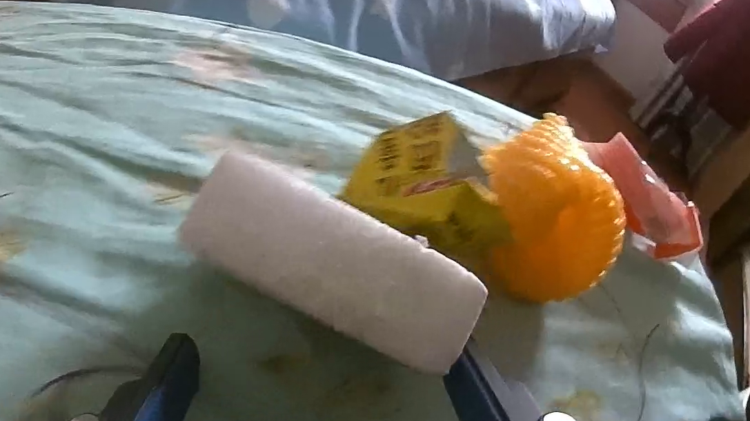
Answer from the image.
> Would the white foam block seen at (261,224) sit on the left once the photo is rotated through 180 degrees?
No
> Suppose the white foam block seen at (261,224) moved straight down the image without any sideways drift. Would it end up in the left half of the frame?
Yes
